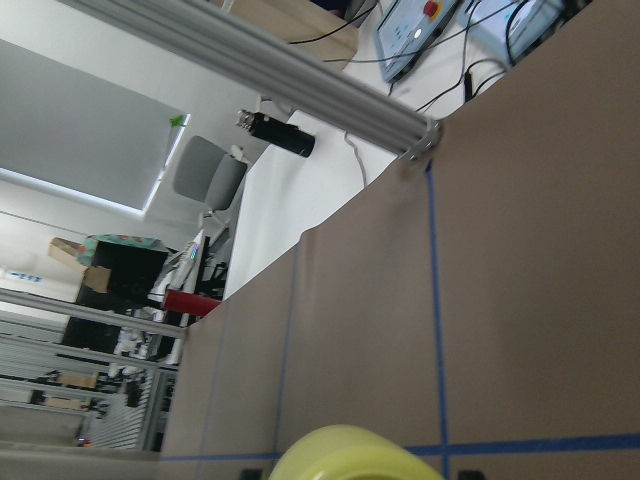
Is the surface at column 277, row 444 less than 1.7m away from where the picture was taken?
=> Yes
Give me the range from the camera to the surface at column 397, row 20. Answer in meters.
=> 1.013m
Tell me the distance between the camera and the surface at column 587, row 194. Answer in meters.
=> 0.407m
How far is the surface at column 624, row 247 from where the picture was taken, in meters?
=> 0.365m
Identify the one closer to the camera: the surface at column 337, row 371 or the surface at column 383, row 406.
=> The surface at column 383, row 406
